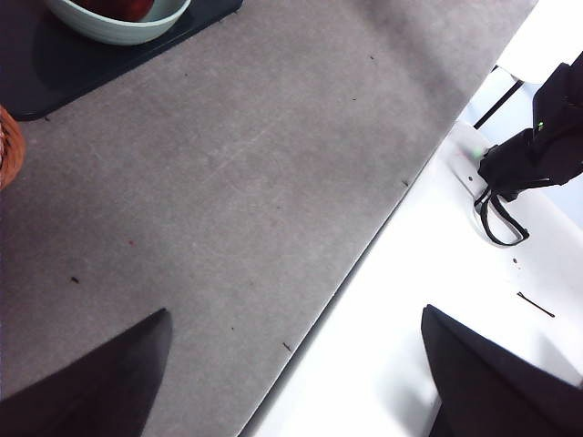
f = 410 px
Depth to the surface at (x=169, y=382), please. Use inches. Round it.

11 in.

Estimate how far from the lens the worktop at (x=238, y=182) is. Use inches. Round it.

14 in.

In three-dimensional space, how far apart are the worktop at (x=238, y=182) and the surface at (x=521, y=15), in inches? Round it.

25 in.

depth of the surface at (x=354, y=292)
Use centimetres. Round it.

37 cm.

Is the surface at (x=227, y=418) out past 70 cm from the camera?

No.

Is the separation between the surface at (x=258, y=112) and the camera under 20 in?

Yes.

